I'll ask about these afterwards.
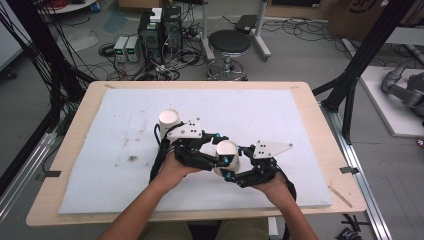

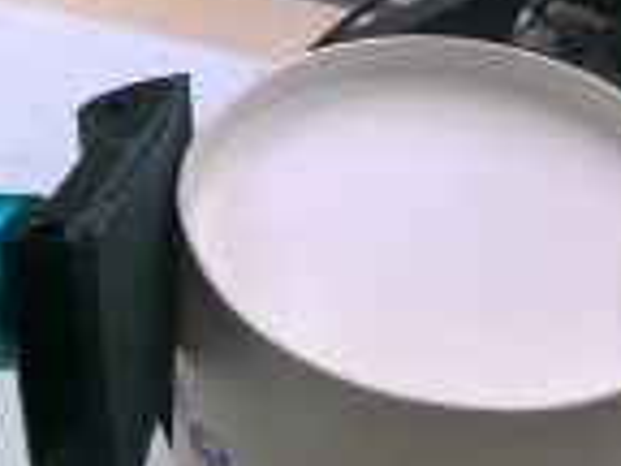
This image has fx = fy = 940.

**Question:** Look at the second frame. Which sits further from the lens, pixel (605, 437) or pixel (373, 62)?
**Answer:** pixel (373, 62)

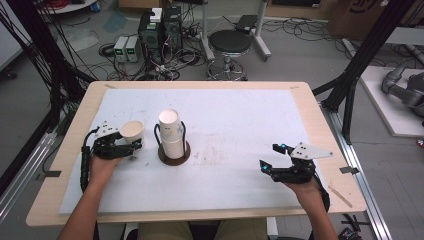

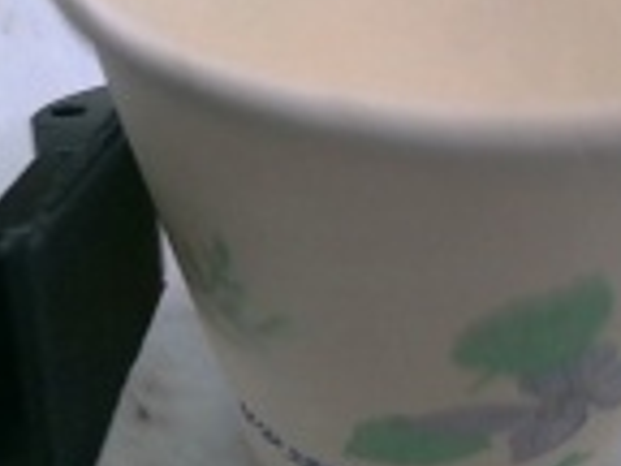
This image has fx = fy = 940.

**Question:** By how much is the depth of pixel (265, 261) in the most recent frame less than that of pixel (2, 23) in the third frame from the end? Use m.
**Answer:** 0.393 metres

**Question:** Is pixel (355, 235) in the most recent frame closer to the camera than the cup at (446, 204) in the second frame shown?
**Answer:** yep

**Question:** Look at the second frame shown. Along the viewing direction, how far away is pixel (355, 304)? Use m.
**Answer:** 0.082 metres

